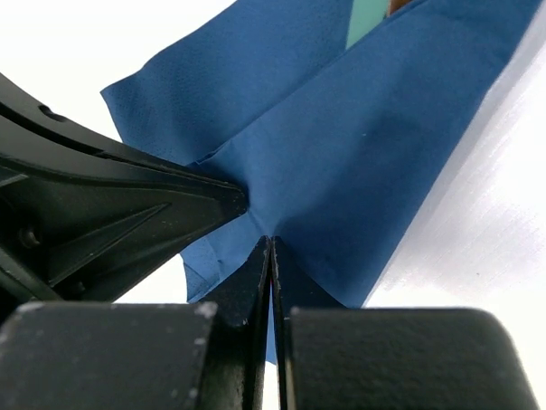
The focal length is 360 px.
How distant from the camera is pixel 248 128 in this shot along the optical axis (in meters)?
0.142

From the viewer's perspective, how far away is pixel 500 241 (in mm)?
109

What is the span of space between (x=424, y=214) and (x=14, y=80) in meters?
0.289

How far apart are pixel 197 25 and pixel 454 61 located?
0.103 metres

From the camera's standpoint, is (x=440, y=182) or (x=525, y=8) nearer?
(x=525, y=8)

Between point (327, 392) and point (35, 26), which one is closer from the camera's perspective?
point (327, 392)

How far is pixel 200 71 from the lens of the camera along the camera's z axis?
0.500ft

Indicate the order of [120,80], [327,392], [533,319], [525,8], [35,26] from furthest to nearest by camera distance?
1. [35,26]
2. [120,80]
3. [533,319]
4. [525,8]
5. [327,392]

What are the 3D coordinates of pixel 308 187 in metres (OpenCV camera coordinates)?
(0.014, -0.007, 0.134)

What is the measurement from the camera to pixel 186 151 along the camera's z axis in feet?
0.555

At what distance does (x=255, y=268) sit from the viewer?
10.7 centimetres

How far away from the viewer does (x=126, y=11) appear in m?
0.169

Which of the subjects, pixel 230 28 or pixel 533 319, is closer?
pixel 533 319

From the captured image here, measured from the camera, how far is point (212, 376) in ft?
0.127

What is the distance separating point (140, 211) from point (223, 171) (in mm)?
42

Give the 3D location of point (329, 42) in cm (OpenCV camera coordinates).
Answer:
(1.9, -5.5, 11.8)

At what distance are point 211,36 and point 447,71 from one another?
0.308 ft

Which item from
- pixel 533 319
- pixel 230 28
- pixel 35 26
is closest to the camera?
pixel 533 319

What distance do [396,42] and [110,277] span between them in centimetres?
13.4

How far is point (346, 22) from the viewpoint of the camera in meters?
0.113

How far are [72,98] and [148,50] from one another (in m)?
0.083

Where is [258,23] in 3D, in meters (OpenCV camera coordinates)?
(-0.005, -0.068, 0.131)

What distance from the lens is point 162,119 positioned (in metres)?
0.171
